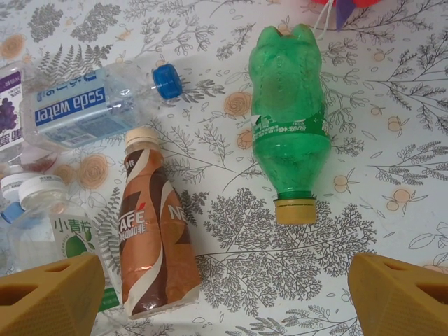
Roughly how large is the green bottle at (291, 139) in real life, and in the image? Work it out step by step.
Physical span ≈ 14.8 cm
Edges: (284, 35), (297, 223)
Span in the image = sqrt((297 - 284)^2 + (223 - 35)^2) = 188 px
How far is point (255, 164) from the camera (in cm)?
26.0
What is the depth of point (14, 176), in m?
0.280
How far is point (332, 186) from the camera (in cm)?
23.7
